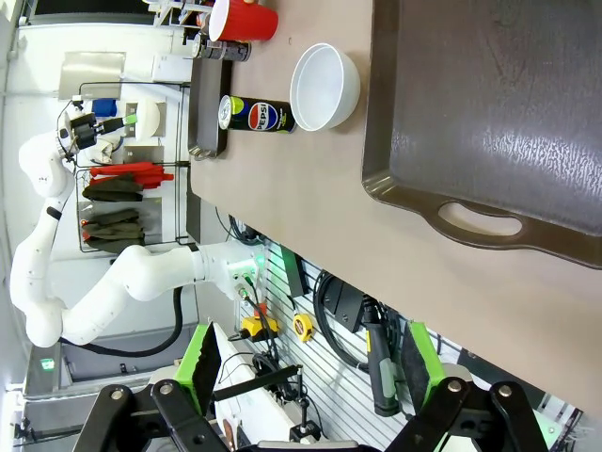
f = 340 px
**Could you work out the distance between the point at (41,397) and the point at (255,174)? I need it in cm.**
388.0 centimeters

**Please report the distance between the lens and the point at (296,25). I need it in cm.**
50.1 centimeters

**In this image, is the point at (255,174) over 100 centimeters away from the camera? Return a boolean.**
false

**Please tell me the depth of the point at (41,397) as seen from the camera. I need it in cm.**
262.8 centimeters

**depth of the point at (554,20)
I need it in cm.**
18.1 centimeters

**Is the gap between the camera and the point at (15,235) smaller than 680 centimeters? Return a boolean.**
true

